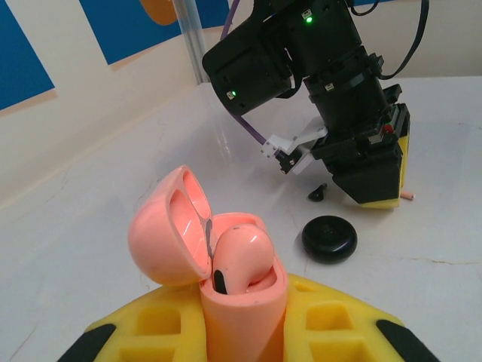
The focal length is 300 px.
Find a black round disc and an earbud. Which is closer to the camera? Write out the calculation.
Black round disc: pixel (328, 237), depth: about 26.1 cm
Earbud: pixel (243, 259), depth: about 6.9 cm
Compare the depths: 6.9 < 26.1
Closer to the camera: earbud
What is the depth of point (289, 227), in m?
0.308
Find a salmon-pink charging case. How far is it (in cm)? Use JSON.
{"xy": [175, 231], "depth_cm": 6.0}
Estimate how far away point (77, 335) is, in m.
0.252
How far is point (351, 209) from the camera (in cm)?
31.0
